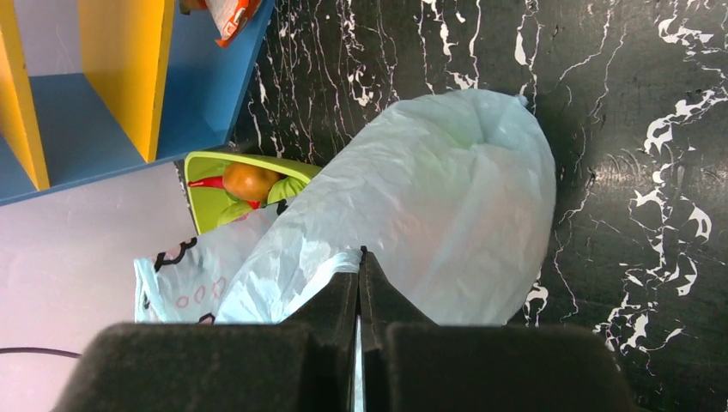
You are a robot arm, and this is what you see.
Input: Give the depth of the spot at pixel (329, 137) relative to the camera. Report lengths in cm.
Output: Around 49.8cm.
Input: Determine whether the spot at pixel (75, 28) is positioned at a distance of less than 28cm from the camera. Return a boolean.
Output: False
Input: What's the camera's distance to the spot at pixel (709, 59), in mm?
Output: Approximately 249mm.
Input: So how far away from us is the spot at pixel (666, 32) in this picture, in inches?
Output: Roughly 10.1in from the viewpoint.
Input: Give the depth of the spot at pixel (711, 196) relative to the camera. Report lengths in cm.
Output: It's about 27.3cm away.
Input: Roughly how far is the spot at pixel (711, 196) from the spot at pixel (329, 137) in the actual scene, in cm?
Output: It's about 38.9cm.
